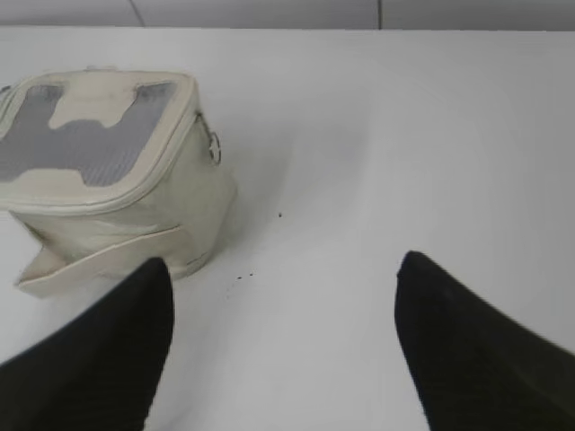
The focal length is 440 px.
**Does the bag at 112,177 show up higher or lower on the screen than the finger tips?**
The bag at 112,177 is higher in the image.

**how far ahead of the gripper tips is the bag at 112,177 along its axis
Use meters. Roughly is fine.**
Looking down the gripper's axis, the fingertips are behind the bag at 112,177 by 0.20 meters.

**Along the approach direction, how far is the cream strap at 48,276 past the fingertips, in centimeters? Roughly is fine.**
The approach depth from the fingertips to the cream strap at 48,276 is about 20 centimeters.

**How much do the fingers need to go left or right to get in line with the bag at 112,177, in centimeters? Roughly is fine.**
Centering the tool tip on the bag at 112,177 calls for a sideways translation of 12 centimeters to the left.

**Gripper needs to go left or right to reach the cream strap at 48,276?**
To grasp the cream strap at 48,276, the jaws have to slide left.

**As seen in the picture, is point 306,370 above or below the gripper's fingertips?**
In the picture, point 306,370 is below the gripper's fingertips.

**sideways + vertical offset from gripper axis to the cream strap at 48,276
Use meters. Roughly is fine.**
To center the cream strap at 48,276 on the tool axis, the gripper moves 0.19 meters to the left and 0.13 meters down.

